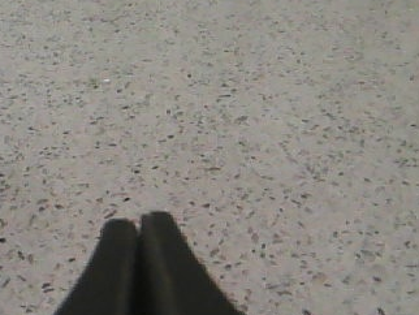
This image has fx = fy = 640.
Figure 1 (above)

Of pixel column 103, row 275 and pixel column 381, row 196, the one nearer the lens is pixel column 103, row 275.
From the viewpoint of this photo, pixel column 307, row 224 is 21.2 cm away.
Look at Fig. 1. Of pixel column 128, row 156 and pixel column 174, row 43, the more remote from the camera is pixel column 174, row 43.
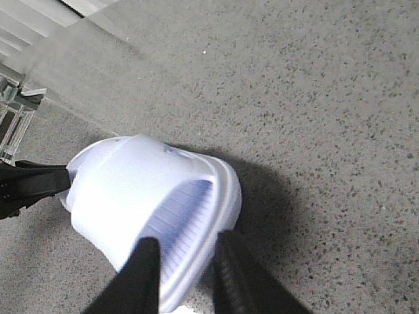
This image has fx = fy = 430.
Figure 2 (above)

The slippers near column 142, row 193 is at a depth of 27.2 cm.
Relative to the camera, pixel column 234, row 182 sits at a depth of 26.6 cm.
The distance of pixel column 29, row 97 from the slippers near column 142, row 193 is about 85.2 cm.
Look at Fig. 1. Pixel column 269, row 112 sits 26.2 cm from the camera.
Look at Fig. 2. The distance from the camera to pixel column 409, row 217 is 22.9 cm.
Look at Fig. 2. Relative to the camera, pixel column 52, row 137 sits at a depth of 74.4 cm.
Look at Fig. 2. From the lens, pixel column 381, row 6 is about 30.7 cm away.
